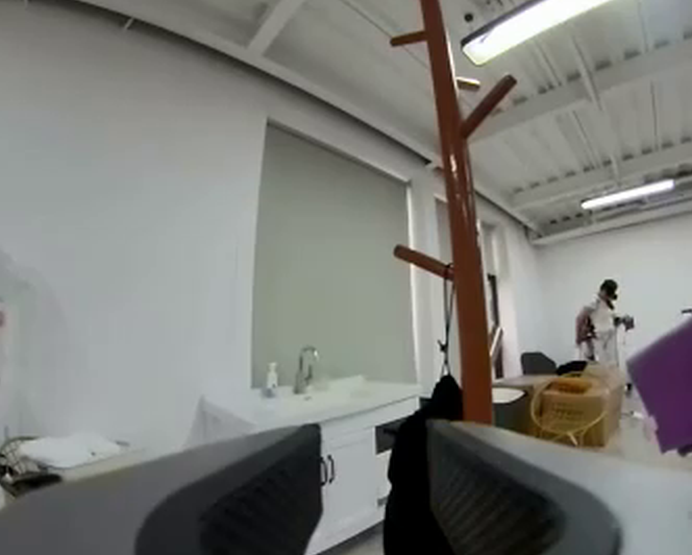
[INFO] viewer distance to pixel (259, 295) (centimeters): 166.5
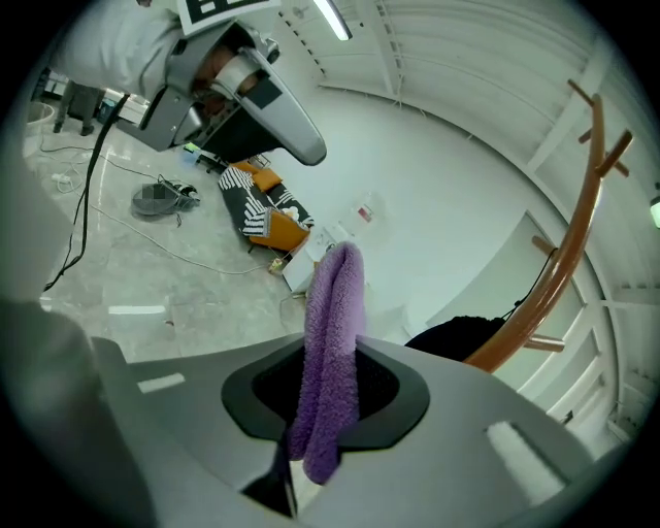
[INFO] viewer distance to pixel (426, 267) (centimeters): 130.5
